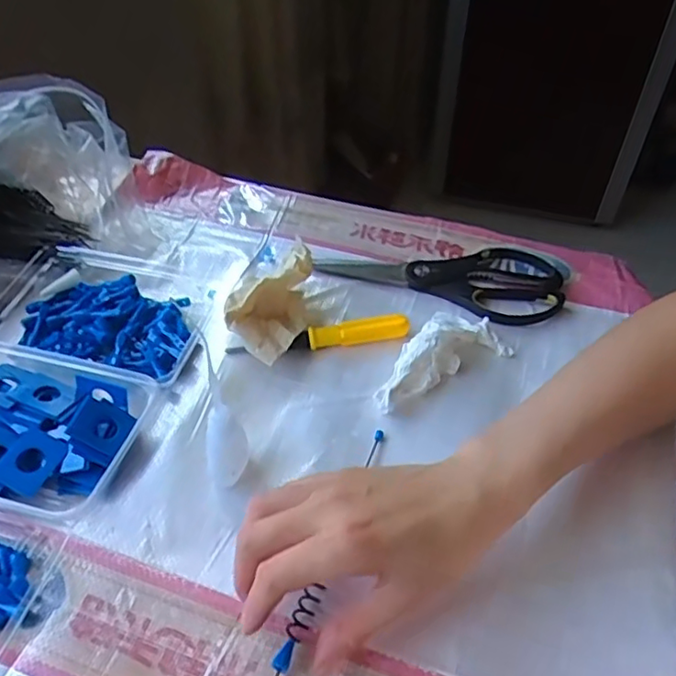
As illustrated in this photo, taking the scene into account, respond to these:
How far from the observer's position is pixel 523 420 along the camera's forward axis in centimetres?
37.1

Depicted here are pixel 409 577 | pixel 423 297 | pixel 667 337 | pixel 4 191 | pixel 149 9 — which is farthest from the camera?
pixel 149 9

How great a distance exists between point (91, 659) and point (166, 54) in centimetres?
137.7

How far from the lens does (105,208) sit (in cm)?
57.5

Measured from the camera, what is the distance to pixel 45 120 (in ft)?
1.910

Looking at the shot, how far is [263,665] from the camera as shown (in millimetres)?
334

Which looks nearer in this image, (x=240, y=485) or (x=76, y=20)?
(x=240, y=485)

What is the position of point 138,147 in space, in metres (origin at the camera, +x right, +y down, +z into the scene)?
(-0.540, -0.515, 1.653)

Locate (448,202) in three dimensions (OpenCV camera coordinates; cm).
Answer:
(40.0, -48.9, 221.6)

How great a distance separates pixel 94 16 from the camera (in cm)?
130.5

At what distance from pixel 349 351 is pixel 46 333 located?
24.7 cm

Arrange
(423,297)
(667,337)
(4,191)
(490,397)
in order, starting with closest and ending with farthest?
1. (667,337)
2. (490,397)
3. (423,297)
4. (4,191)

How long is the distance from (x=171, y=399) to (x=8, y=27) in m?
1.238

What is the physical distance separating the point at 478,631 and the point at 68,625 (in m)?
0.233

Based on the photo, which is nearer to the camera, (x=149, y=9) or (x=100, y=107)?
(x=100, y=107)

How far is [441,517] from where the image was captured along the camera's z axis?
315 millimetres

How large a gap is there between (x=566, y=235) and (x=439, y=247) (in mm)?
1567

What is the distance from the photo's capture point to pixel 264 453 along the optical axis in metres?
0.430

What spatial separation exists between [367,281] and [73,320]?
0.249m

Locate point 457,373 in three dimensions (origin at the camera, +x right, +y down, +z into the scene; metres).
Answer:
(0.091, 0.027, 0.472)

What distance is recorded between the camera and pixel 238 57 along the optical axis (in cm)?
142.7

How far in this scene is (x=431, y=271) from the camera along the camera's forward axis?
548mm

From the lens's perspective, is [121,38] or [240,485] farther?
[121,38]
